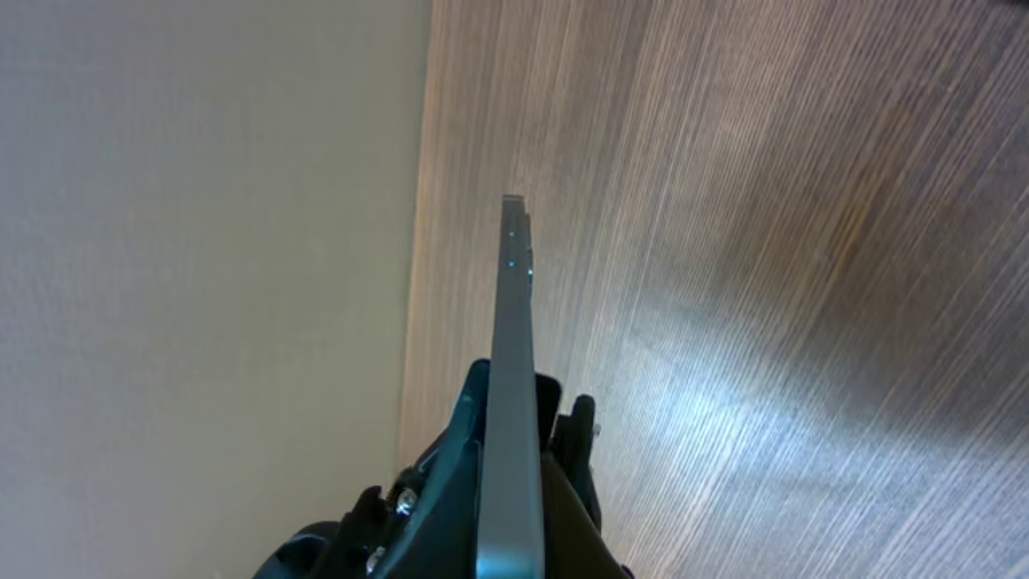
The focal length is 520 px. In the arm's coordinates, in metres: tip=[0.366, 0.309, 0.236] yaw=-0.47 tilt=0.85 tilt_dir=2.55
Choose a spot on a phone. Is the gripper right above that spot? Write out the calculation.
Phone: pixel (513, 354)
Going straight down, the gripper lands at: (894, 251)
Error right in the picture ≈ -0.008 m
Error up in the picture ≈ 0.020 m (measured parallel to the ground, though from here the point appears below the landing spot)
Picture right, in the arm's axes = (cos(yaw), sin(yaw)) = (cos(-0.47), sin(-0.47)) = (0.892, -0.453)
Picture up, in the arm's axes = (-sin(yaw), cos(yaw)) = (0.453, 0.892)
Move = error right × picture right + error up × picture up = -0.008 × (0.892, -0.453) + 0.020 × (0.453, 0.892) = (0.002, 0.021) m
Target = tip + move = (0.366, 0.309) + (0.002, 0.021) = (0.368, 0.330) m
Length of the move = √(0.002² + 0.021²) = 0.021 m
Lined up (within 0.02 m)? 0.021 ≥ 0.02, so no
